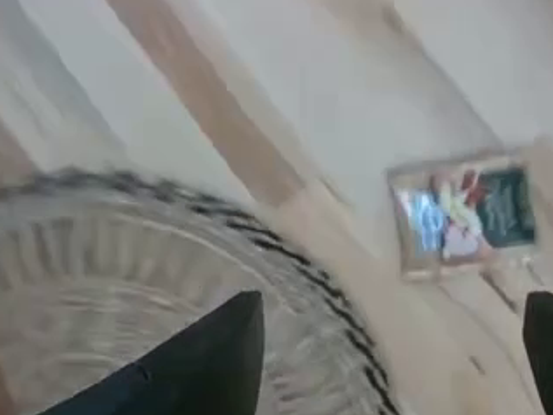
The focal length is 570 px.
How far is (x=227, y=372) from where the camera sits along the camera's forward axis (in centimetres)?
8.3

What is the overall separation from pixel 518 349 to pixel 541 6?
19.6cm

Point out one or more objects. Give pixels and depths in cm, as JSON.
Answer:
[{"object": "single tea sachet", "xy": [464, 210], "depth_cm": 30.9}]

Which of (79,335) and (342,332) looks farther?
(79,335)

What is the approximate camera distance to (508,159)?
0.308 meters

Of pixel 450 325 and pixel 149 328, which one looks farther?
pixel 149 328

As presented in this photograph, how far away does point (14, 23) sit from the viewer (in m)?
0.370

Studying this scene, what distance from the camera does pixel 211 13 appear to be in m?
0.345

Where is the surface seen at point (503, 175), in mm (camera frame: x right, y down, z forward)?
(129, -18, 307)

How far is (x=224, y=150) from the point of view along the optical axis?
340 mm

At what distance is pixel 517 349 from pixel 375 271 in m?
0.091

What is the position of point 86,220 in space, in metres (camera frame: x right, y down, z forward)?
(-0.112, 0.008, 0.352)

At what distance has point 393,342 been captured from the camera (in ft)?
1.041

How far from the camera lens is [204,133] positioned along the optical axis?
13.50 inches

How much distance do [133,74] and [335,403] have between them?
22.9 cm

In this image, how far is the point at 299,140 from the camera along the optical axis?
0.332 metres

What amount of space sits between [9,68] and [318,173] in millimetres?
204
